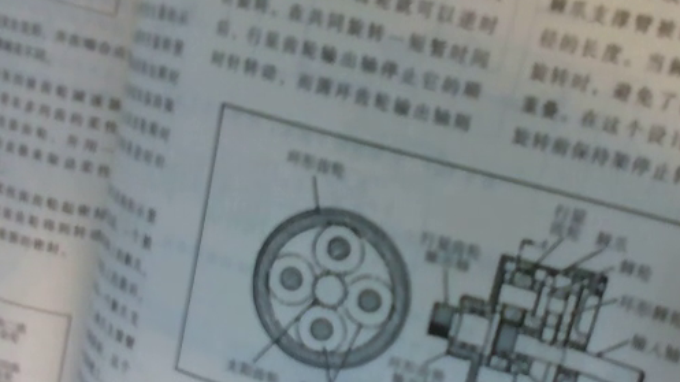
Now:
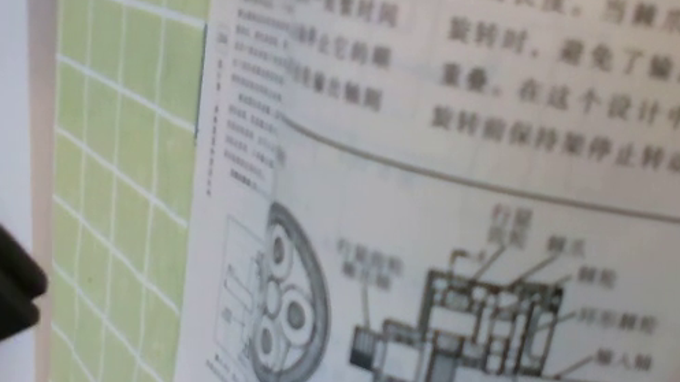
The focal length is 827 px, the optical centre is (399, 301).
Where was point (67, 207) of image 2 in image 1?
out of view
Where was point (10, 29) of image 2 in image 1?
out of view
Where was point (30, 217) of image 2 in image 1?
out of view
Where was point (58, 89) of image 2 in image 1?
out of view
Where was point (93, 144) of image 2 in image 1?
out of view
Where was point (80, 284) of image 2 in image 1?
out of view
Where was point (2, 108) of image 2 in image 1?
out of view
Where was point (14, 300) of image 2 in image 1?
out of view
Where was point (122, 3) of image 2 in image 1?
out of view
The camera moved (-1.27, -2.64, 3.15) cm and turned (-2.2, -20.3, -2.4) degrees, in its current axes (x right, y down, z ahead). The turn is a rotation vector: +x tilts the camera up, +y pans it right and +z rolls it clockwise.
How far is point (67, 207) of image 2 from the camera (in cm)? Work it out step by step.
Match in image 1: out of view, so can't triangulate
Estimated depth ≈ 47.8 cm
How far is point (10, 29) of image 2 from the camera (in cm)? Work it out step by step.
Match in image 1: out of view, so can't triangulate
Estimated depth ≈ 54.9 cm
